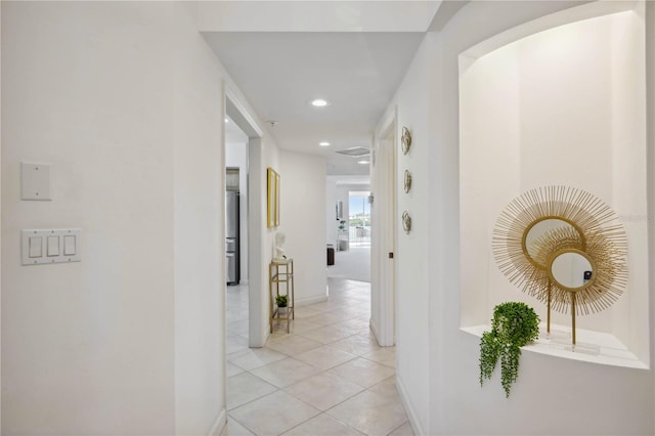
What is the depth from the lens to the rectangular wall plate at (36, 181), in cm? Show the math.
Edge pixels: (35, 163), (35, 200)
True size parallel to the image plane ≈ 14.0 cm
Size in pixels = 200 − 163 = 37 px
Focal length ≈ 370 px
Depth = focal length × true size ÷ size in pixels = 370 × 14.0 ÷ 37 = 140.0 cm
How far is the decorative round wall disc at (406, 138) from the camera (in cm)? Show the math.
Edge pixels: (405, 126), (405, 155)
True size parallel to the image plane ≈ 18.6 cm
Size in pixels = 155 − 126 = 29 px
Depth = focal length × true size ÷ size in pixels = 370 × 18.6 ÷ 29 = 237.3 cm
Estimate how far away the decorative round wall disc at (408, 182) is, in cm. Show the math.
Edge pixels: (408, 169), (407, 193)
True size parallel to the image plane ≈ 15.3 cm
Size in pixels = √((408 − 407)² + (193 − 169)²) = 24 px
Depth = focal length × true size ÷ size in pixels = 370 × 15.3 ÷ 24 = 235.9 cm
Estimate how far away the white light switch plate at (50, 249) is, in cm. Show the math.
Edge pixels: (21, 247), (80, 246)
True size parallel to the image plane ≈ 22.2 cm
Size in pixels = √((80 − 21)² + (247 − 246)²) = 59 px
Depth = focal length × true size ÷ size in pixels = 370 × 22.2 ÷ 59 = 139.2 cm
